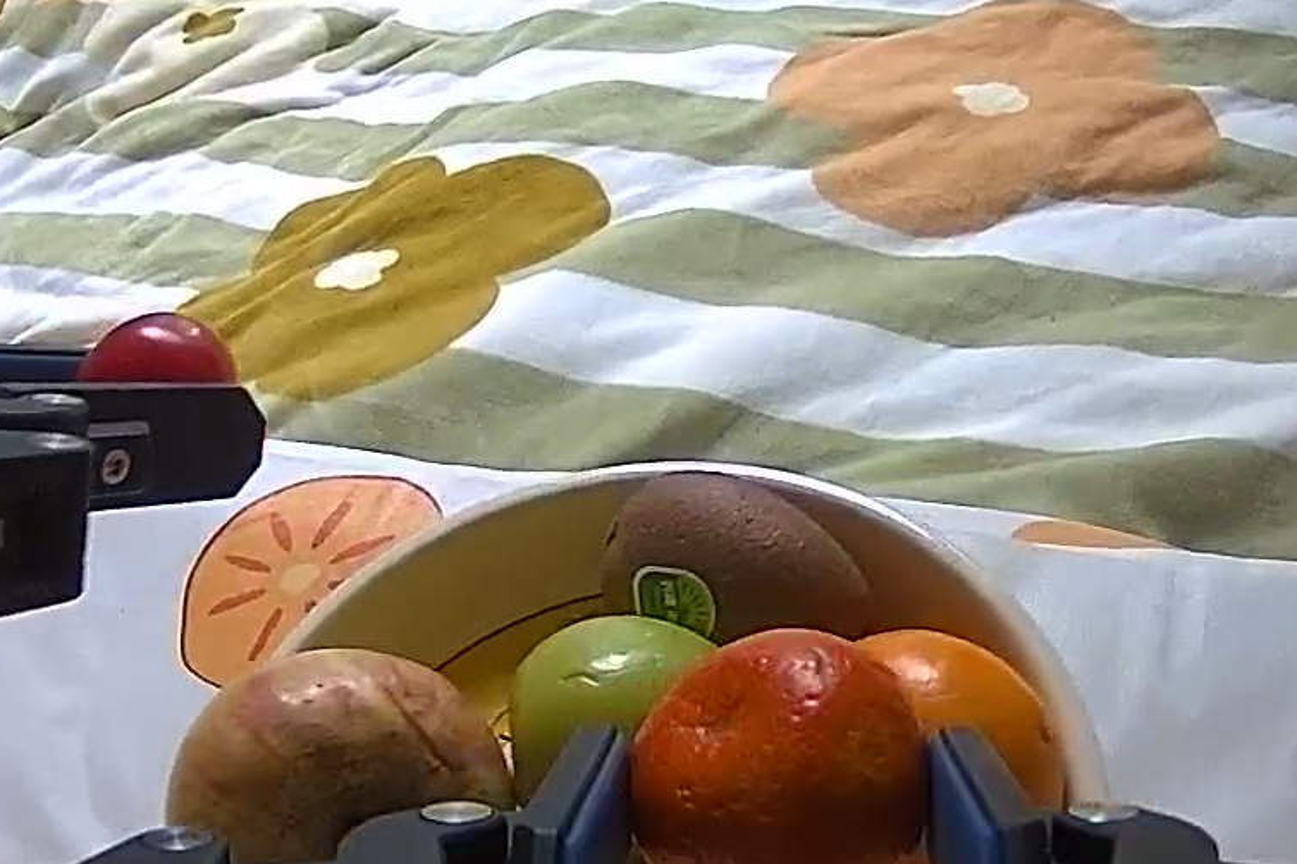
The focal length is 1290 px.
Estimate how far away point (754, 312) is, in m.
0.682
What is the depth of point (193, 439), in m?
0.177
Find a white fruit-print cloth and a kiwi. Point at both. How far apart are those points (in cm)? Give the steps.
White fruit-print cloth: pixel (1268, 637), depth ~ 30.1 cm
Kiwi: pixel (731, 539), depth ~ 28.3 cm
Difference in the image plane ~ 13.6 cm
Depth difference = 30.1 - 28.3 = 1.8 cm
Distance = sqrt(difference in the image plane**2 + depth difference**2) = sqrt(13.6**2 + 1.8**2) = 13.7 cm
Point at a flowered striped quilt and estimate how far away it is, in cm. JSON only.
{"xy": [919, 169], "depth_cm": 75.3}
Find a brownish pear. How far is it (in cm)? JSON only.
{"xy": [331, 735], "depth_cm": 22.8}
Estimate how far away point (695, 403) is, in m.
0.638
